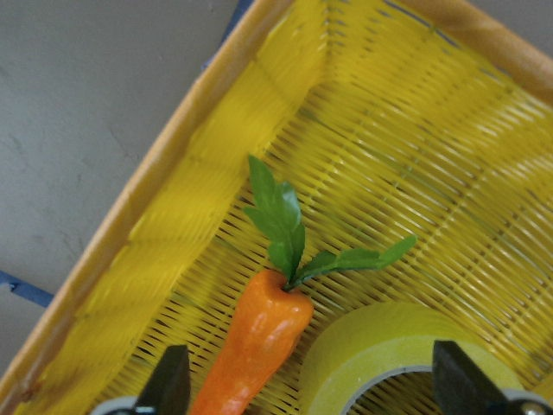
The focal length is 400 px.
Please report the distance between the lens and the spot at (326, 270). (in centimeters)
20.8
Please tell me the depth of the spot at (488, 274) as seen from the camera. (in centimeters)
23.1
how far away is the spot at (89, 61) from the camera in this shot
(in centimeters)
21.8
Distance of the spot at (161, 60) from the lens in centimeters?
21.8
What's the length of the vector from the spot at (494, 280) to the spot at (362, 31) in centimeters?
15.9
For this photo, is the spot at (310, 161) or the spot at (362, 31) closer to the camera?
spot at (362, 31)
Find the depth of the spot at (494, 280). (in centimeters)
23.1
